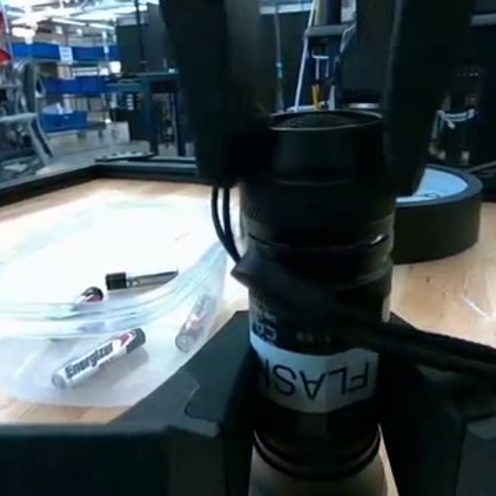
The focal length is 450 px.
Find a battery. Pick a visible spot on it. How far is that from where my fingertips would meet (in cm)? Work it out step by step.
Where the fingertips would meet: at (314, 330), depth ~ 11.0 cm
Battery: at (113, 349), depth ~ 19.3 cm
Forward = object depth - fingertip depth = 19.3 - 11.0 = 8.3 cm
Right of the fingertips ~ -7.9 cm
Down from the fingertips ~ 2.3 cm
Total distance = sqrt(forward**2 + right**2 + down**2) = sqrt(8.3**2 + (-7.9)**2 + 2.3**2) = 11.7 cm
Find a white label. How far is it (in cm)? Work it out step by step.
Position in the image: (313, 383)
Opposite edges: (261, 370), (374, 386)
Size in the image = sqrt((374 - 261)**2 + (386 - 370)**2) = 114 px
True size ~ 2.1 cm
Distance = focal length * true size / size in the image = 450 * 2.1 / 114 = 8.3 cm
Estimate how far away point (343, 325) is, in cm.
7.2
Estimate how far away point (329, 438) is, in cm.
8.3
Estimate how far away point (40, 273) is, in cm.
28.8
